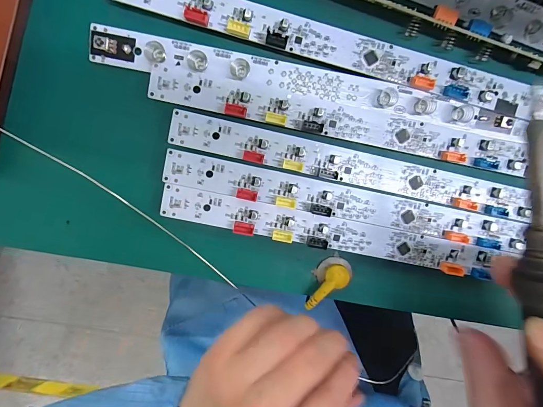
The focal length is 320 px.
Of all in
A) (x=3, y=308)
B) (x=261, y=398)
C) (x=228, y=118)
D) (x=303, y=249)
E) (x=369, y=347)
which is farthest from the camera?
(x=3, y=308)

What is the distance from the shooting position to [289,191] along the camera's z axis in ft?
0.672

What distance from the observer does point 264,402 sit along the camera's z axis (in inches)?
6.43

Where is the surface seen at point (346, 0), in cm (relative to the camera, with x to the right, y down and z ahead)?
(4.8, -12.9, 20.1)

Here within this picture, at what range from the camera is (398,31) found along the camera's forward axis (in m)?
0.207

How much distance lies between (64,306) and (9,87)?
0.968 m

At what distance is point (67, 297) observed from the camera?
0.959m

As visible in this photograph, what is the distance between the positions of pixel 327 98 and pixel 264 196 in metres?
0.074

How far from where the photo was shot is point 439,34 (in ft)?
0.657

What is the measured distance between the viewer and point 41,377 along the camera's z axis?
946 mm

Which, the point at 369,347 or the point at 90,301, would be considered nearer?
the point at 369,347

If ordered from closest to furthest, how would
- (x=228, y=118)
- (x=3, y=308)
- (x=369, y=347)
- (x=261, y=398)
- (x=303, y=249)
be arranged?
(x=261, y=398) → (x=228, y=118) → (x=303, y=249) → (x=369, y=347) → (x=3, y=308)

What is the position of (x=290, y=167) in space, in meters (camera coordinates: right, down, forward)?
(0.012, -0.023, 0.201)

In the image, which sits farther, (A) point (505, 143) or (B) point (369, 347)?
(B) point (369, 347)

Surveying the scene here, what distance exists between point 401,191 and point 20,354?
47.00 inches

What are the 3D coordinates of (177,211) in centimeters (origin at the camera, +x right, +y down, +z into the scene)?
(-5.9, 0.5, 20.2)

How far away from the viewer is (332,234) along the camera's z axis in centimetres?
21.0

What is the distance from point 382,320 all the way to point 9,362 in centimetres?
111.9

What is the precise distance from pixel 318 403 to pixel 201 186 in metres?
0.141

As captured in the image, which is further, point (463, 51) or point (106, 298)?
point (106, 298)

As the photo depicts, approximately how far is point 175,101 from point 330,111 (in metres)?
0.095

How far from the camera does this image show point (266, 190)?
20.4 centimetres

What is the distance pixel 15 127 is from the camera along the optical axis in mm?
204
